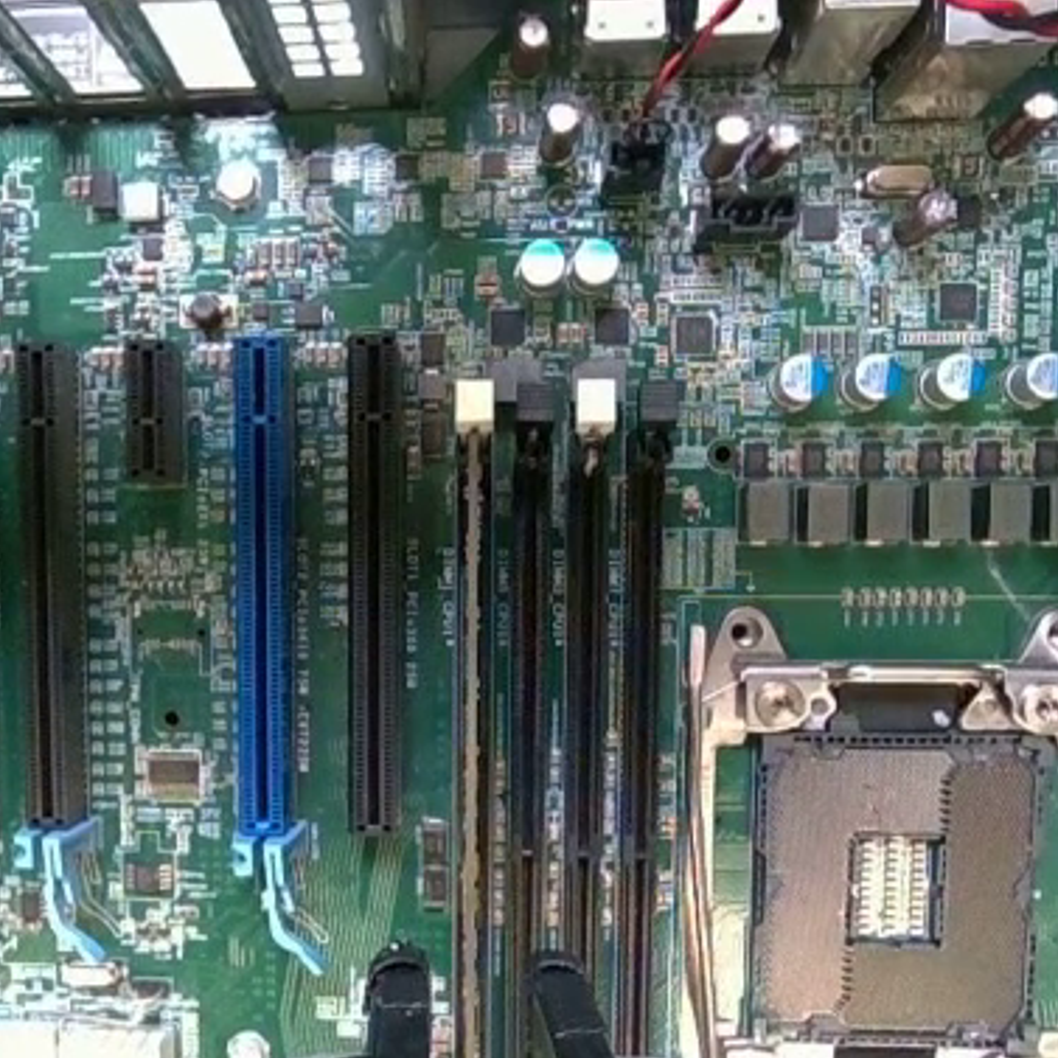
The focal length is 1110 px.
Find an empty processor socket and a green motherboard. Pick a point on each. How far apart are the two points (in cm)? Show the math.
Empty processor socket: at (891, 882), depth ≈ 20.3 cm
Green motherboard: at (161, 630), depth ≈ 21.2 cm
Offset across the image ≈ 14.4 cm
Depth offset = 21.2 − 20.3 = 0.9 cm
Straight-line distance = √(offset across the image² + depth offset²) = √(14.4² + 0.9²) = 14.4 cm
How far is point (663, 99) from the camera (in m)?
0.196
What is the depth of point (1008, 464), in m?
0.197
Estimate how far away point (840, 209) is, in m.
0.196
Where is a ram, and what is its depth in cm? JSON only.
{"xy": [472, 829], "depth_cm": 20.7}
